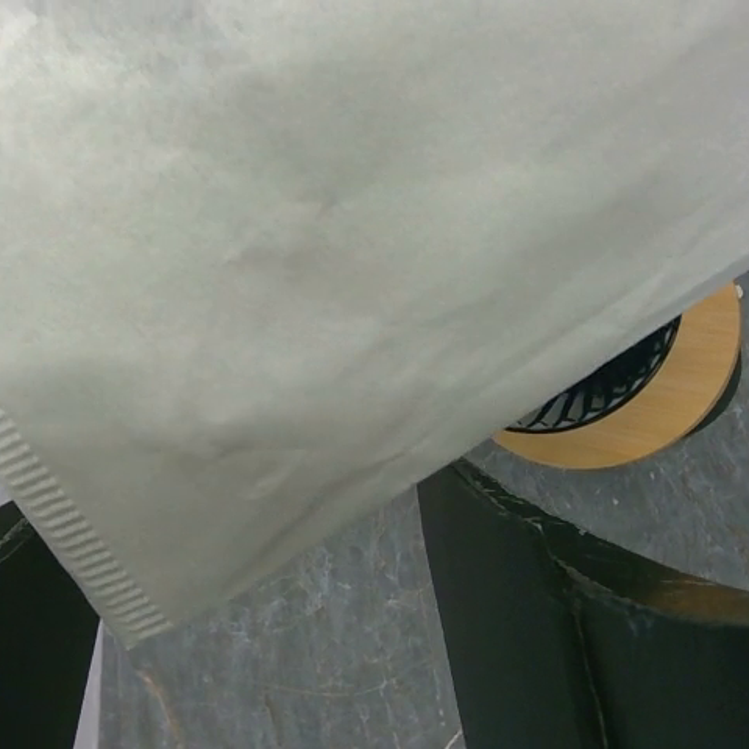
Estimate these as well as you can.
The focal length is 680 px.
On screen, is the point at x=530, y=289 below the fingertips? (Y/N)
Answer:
N
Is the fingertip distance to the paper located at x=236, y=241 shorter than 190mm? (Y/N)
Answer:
Y
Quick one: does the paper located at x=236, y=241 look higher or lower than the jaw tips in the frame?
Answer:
higher
